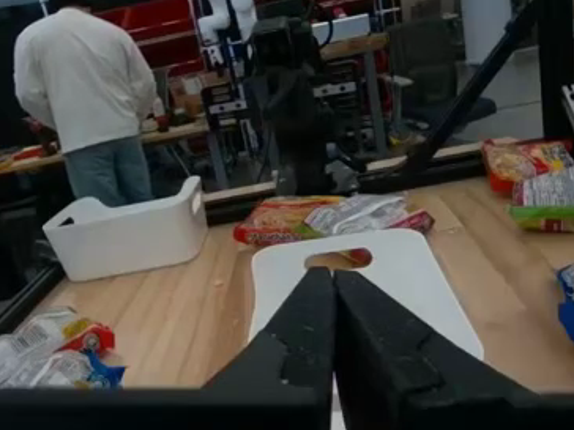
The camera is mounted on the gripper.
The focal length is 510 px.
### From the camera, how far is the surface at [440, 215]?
It's roughly 64.5 centimetres from the lens.

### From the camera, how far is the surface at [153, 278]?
It's roughly 63.9 centimetres from the lens.

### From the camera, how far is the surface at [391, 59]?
It's roughly 308.4 centimetres from the lens.

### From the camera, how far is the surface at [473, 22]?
It's roughly 391.7 centimetres from the lens.

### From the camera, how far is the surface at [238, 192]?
It's roughly 81.9 centimetres from the lens.

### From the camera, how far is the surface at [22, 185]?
It's roughly 300.2 centimetres from the lens.

